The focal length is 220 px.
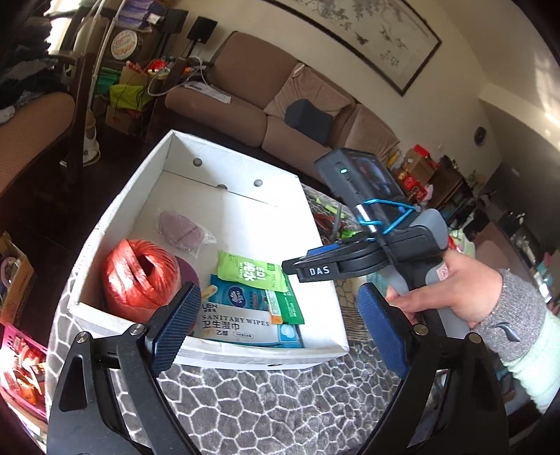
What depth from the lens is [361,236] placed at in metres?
0.166

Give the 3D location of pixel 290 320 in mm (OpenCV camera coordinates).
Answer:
(19, 148, 317)

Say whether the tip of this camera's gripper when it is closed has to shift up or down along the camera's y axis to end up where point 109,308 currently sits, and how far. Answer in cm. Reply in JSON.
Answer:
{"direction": "down", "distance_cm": 5.1}

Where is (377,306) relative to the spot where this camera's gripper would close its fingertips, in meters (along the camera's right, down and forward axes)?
(0.047, 0.003, -0.042)

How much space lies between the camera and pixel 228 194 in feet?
1.627

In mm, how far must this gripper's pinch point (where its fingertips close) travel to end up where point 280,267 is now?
290

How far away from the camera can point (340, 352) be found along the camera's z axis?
8.91 inches

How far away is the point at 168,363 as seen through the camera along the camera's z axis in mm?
69

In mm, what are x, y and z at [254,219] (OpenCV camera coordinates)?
(-52, -13, 483)

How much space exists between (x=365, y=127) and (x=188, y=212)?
1732mm

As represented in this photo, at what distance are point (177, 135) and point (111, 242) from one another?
0.280 metres

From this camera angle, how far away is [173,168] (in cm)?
43.6

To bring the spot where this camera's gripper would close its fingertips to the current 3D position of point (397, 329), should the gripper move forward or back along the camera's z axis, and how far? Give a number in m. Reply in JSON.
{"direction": "back", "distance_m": 0.059}

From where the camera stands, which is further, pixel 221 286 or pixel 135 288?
pixel 221 286

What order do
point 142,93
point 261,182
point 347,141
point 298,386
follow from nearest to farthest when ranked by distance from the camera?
1. point 298,386
2. point 261,182
3. point 142,93
4. point 347,141

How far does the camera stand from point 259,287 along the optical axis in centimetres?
35.0

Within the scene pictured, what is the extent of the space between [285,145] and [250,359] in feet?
3.784

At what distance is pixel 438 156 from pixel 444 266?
9.735 feet

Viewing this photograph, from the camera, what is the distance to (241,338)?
0.830 ft

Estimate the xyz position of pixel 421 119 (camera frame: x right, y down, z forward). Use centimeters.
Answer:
(161.0, -119.2, 182.0)

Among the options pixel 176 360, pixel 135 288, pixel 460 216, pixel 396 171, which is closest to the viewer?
pixel 135 288

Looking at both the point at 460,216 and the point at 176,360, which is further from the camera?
the point at 460,216

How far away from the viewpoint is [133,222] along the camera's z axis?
11.69 inches

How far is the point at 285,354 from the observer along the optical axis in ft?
0.634

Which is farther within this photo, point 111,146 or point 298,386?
point 111,146

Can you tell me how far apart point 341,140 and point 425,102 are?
1.252 m

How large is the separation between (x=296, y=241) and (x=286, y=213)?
3.78 inches
